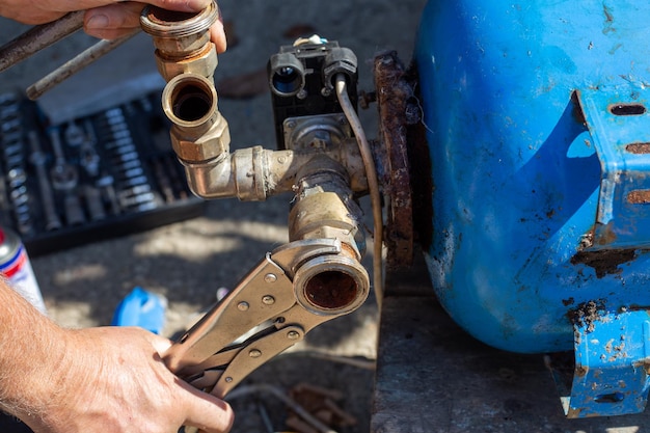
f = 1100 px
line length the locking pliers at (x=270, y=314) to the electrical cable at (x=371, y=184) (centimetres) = 10.5
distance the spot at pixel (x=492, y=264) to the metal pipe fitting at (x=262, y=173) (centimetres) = 16.0
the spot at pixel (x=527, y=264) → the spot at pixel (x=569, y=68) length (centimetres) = 11.8
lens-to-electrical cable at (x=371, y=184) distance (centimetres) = 70.7
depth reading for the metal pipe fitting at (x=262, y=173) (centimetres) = 71.1
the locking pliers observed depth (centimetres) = 70.3
